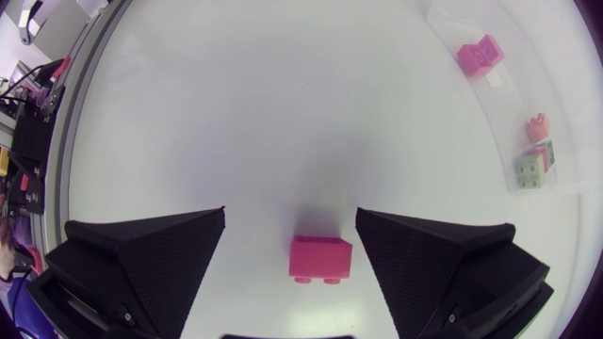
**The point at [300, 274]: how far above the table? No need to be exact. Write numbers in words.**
three centimetres

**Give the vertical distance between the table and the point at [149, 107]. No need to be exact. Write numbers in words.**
zero centimetres

